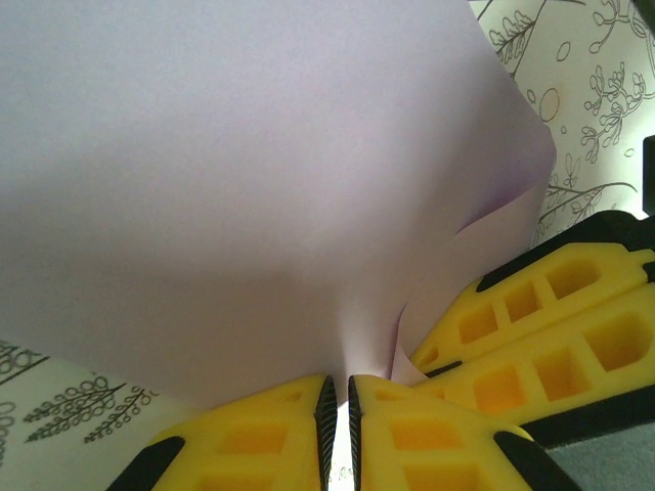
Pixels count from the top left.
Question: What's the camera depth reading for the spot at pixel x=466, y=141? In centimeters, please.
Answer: About 9.4 cm.

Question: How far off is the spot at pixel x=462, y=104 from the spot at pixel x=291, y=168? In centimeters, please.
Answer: About 4.5 cm.

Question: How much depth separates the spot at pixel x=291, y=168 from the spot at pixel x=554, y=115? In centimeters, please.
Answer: About 4.0 cm.

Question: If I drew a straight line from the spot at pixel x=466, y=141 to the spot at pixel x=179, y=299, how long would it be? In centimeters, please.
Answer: About 7.2 cm.

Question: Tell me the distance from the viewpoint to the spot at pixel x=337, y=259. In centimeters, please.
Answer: About 8.3 cm.

